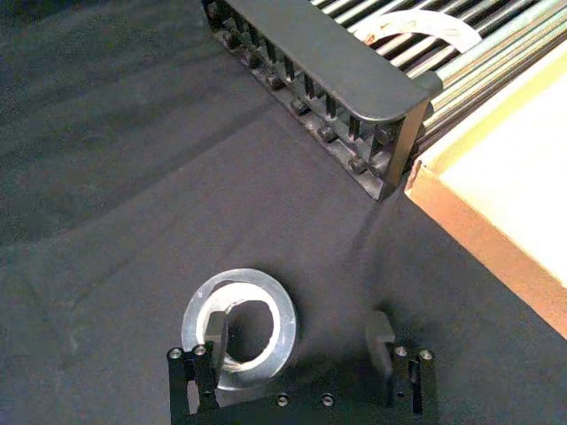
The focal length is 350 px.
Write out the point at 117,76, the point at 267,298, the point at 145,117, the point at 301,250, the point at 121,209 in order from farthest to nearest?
the point at 117,76
the point at 145,117
the point at 121,209
the point at 301,250
the point at 267,298

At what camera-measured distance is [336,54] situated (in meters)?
0.159

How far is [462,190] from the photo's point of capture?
0.214 meters

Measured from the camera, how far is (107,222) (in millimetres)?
240

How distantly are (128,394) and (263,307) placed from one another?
0.088 m

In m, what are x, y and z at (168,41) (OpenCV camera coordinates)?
(-0.106, -0.161, 0.314)

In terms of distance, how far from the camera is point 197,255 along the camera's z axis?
220mm

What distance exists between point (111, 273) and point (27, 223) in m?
0.085

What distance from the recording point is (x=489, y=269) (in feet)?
0.633

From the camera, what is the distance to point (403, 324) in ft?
0.613

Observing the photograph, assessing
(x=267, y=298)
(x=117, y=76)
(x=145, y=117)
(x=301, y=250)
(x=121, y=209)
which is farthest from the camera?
(x=117, y=76)

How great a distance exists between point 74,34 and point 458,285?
1.314 feet

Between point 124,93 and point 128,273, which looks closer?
point 128,273

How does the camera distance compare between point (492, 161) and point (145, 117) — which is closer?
point (492, 161)

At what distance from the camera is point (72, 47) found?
330mm

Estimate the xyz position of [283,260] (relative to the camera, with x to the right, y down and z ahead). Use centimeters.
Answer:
(-0.1, 2.6, 21.1)

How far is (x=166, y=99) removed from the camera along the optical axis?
28.3 centimetres

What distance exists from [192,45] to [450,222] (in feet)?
0.851

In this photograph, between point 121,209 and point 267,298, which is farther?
point 121,209

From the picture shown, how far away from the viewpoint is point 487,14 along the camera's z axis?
272 millimetres

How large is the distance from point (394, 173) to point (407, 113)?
0.055m

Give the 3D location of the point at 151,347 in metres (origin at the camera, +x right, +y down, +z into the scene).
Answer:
(-0.078, 0.075, 0.200)

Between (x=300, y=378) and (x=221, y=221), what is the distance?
10.6cm
